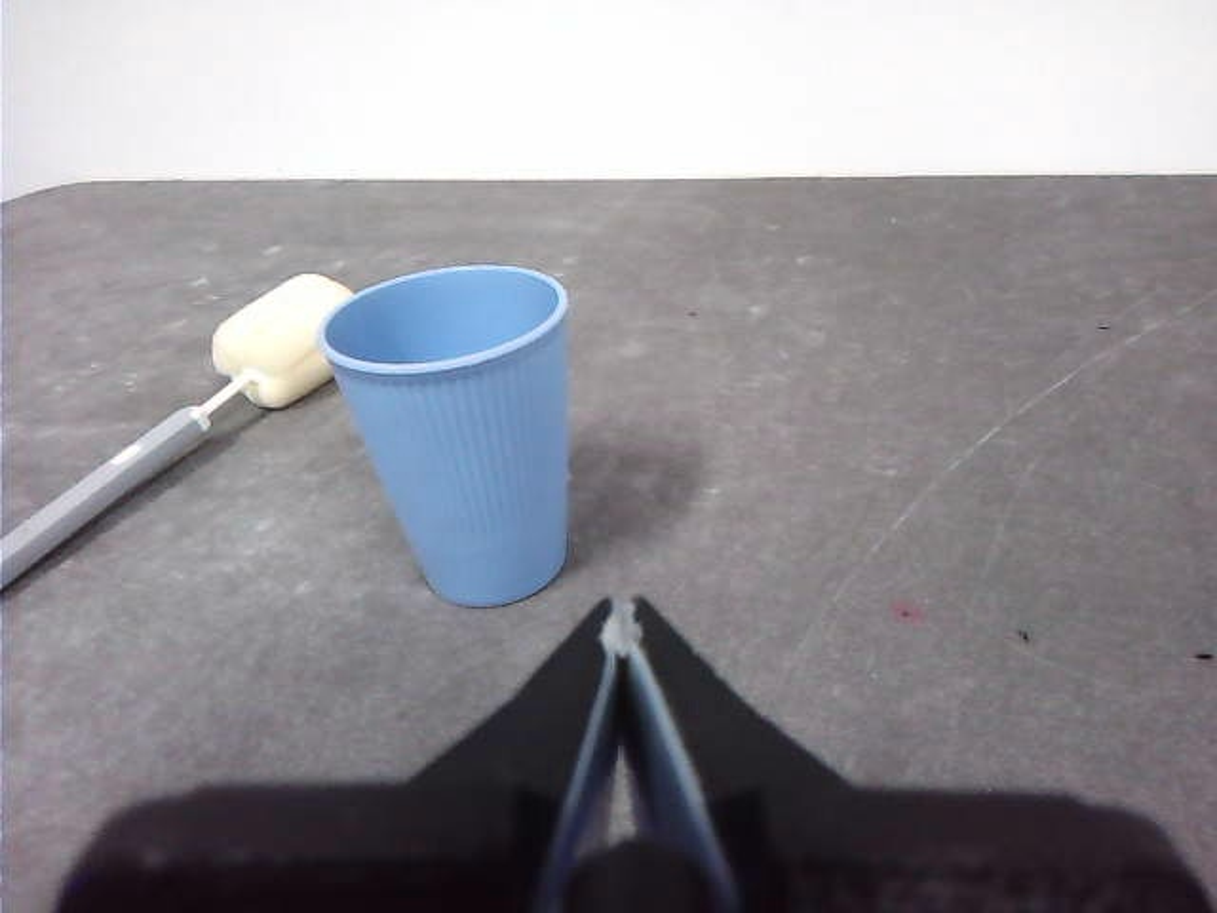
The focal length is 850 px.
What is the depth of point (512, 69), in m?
0.731
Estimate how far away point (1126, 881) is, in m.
0.053
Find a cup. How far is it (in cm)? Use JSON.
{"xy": [445, 407], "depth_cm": 26.1}
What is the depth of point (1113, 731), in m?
0.251
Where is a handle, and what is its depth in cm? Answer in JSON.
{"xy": [183, 428], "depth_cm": 40.9}
